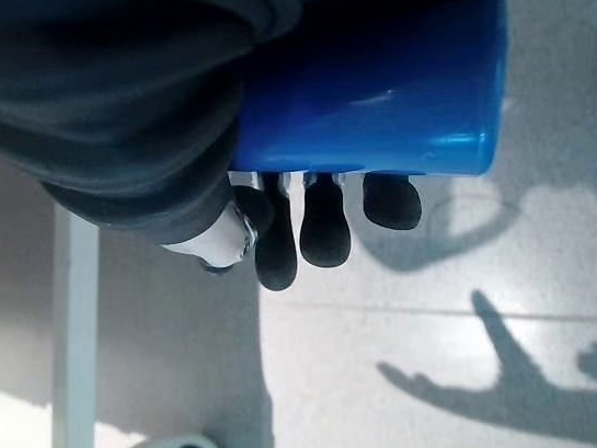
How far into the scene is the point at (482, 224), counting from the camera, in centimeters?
around 31.6 centimeters
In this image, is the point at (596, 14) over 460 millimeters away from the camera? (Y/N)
N
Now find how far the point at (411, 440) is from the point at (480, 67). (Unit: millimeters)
around 350 millimeters
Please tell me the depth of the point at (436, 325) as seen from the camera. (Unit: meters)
around 0.323 meters
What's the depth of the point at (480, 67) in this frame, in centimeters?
around 8.0 centimeters
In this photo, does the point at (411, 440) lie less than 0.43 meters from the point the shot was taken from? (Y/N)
Y
